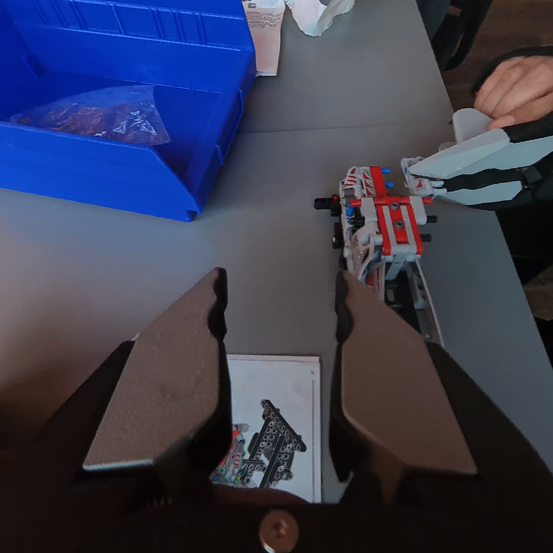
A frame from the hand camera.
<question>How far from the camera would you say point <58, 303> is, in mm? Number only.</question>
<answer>296</answer>
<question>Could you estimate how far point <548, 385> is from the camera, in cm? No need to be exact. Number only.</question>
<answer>25</answer>
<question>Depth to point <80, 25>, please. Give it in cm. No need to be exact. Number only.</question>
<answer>39</answer>
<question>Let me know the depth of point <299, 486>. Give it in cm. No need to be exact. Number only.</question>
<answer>22</answer>
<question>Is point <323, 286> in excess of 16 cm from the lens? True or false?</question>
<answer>true</answer>
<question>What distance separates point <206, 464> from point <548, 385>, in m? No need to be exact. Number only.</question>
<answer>0.30</answer>
